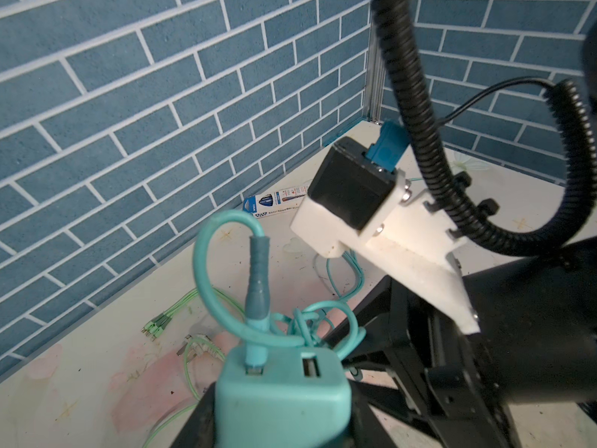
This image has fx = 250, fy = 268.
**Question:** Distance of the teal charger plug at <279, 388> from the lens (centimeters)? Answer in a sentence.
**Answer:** The z-distance from the camera to the teal charger plug at <279, 388> is 6.8cm.

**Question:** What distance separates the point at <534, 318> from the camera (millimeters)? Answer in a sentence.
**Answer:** Looking through the camera, the point at <534, 318> is about 103mm away.

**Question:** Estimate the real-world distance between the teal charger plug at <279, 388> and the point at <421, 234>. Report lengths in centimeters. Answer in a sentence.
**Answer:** Measured in 3D, the distance from the teal charger plug at <279, 388> to the point at <421, 234> is 9.0cm.

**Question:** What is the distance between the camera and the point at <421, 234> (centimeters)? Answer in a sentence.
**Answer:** From where the picture was taken, the point at <421, 234> is about 12.2cm away.

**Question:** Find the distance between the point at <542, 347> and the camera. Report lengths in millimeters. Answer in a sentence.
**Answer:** The camera sees the point at <542, 347> at a depth of 99mm.

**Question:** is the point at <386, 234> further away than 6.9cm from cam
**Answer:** yes

